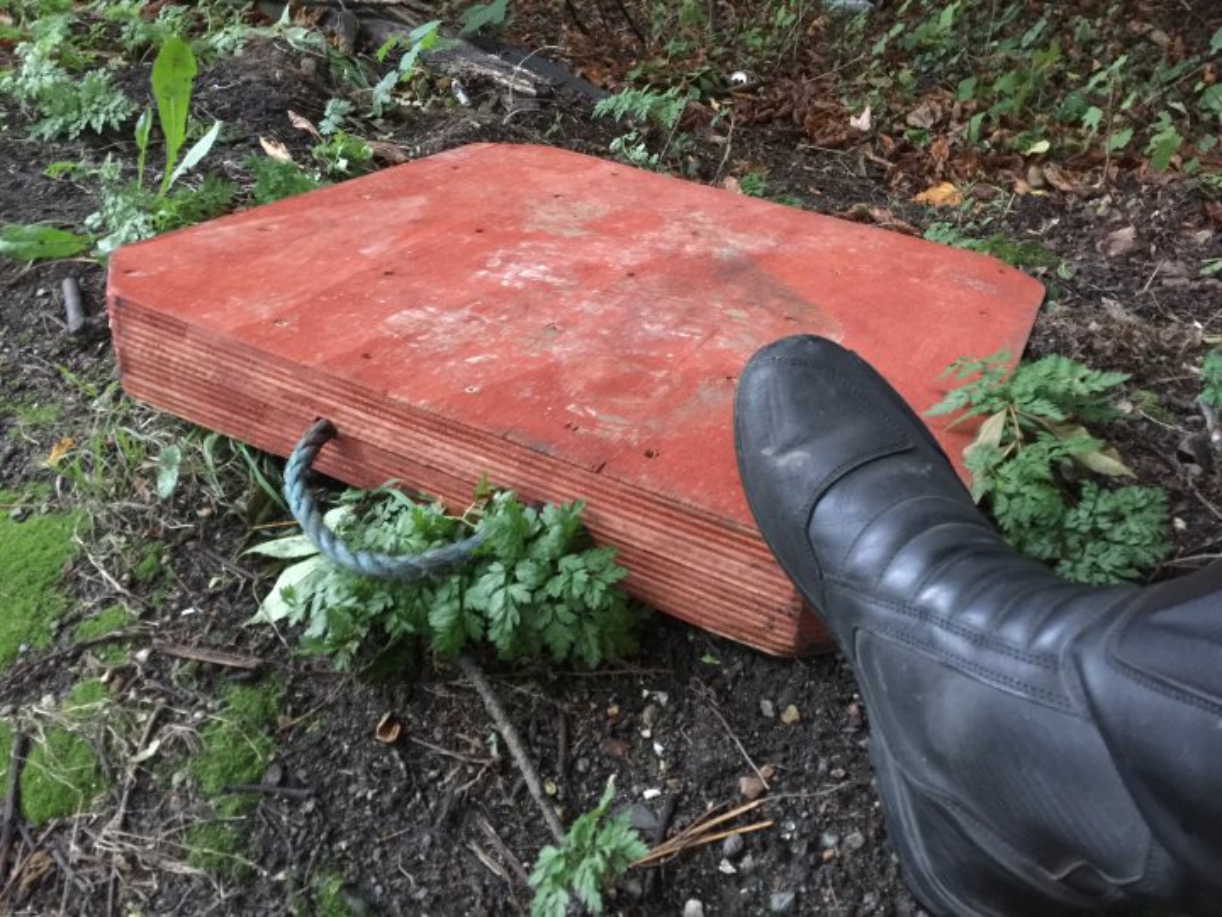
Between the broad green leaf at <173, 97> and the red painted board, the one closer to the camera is the red painted board.
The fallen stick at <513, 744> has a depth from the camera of 32.1 inches.
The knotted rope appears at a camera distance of 33.0 inches.
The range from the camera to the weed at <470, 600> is 31.8 inches.
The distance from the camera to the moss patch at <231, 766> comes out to 32.3 inches.
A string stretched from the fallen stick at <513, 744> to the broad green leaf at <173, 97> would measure 27.8 inches.
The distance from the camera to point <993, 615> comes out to 28.6 inches.
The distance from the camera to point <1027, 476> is 32.9 inches.
